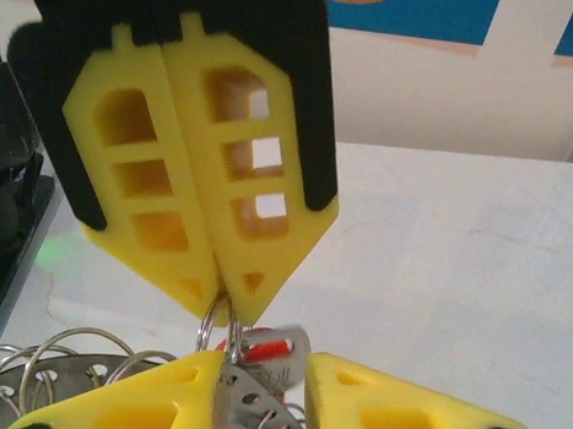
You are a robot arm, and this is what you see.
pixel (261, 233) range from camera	9.4 cm
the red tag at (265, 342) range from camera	11.2 cm
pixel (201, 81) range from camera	7.6 cm
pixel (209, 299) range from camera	10.2 cm
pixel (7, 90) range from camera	28.3 cm
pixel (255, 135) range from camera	8.1 cm
